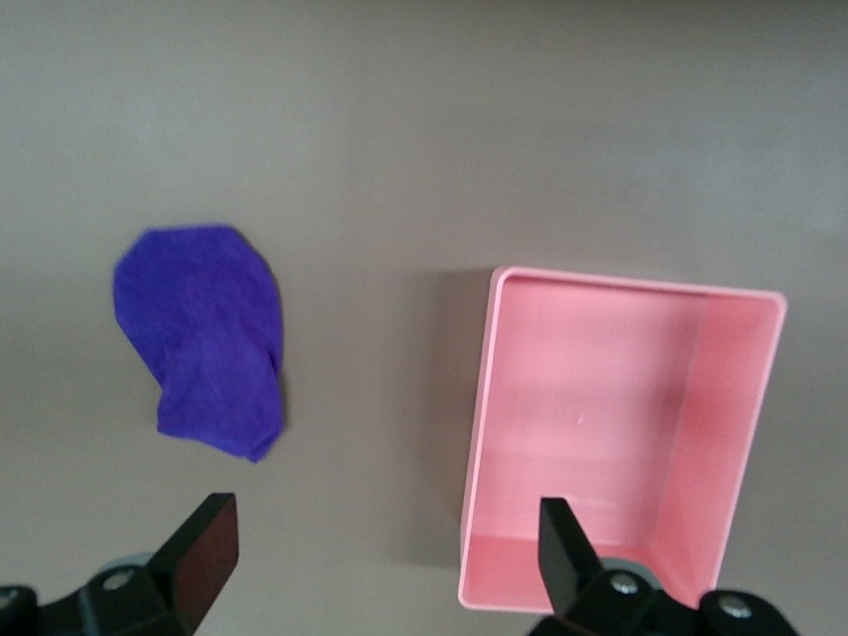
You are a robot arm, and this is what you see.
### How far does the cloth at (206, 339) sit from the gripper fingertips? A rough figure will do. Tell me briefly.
Approximately 0.40 m.

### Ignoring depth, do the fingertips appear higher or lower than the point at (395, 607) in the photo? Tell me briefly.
In the photo, the fingertips appear higher than the point at (395, 607).

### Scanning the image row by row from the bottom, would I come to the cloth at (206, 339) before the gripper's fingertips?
No.

